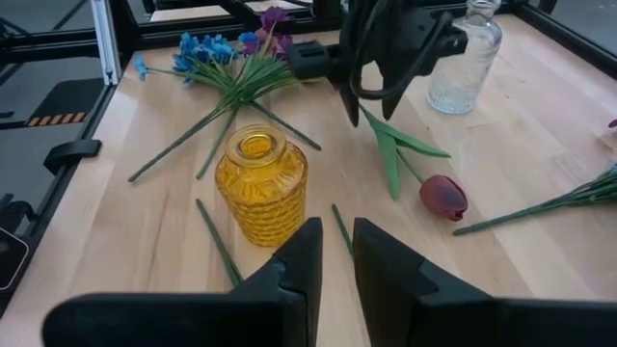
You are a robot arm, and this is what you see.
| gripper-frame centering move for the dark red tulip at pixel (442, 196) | 111 mm to the right; 62 mm down |
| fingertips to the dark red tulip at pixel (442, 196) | 207 mm |
